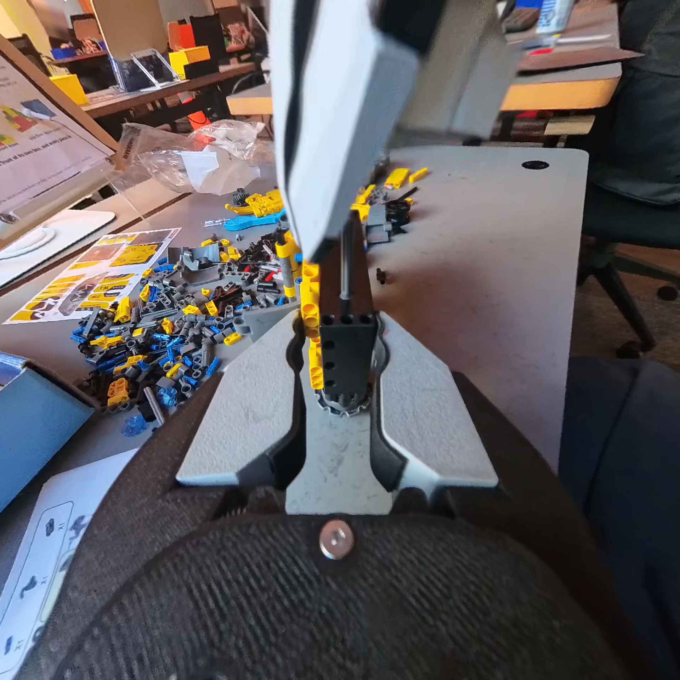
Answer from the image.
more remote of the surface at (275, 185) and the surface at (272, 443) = The surface at (275, 185).
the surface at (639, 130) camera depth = 65cm.
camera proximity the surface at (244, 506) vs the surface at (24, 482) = The surface at (244, 506).
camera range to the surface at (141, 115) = 152cm.
